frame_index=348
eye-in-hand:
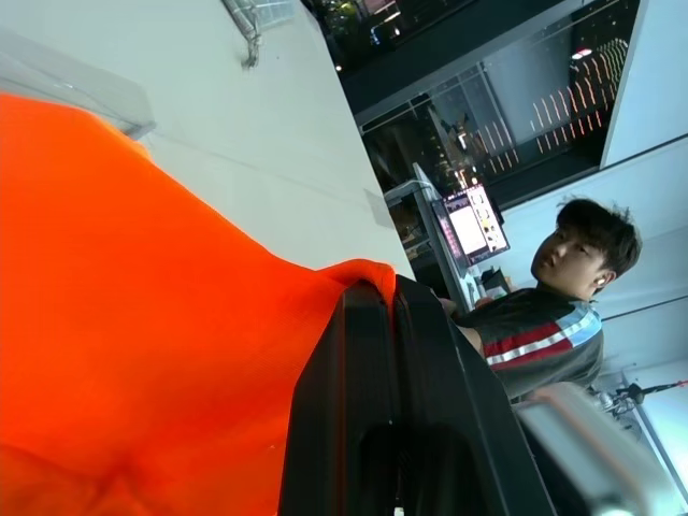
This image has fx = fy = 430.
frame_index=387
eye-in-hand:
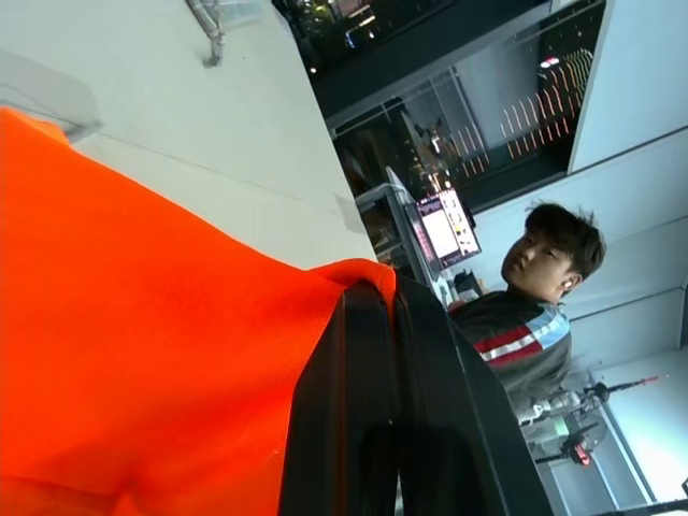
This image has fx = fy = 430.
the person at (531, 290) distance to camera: 38.5 inches
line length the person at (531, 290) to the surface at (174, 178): 35.3 inches
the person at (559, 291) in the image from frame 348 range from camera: 38.2 inches
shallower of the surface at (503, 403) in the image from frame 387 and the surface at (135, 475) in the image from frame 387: the surface at (503, 403) in the image from frame 387
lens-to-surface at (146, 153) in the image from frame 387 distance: 10.5 inches
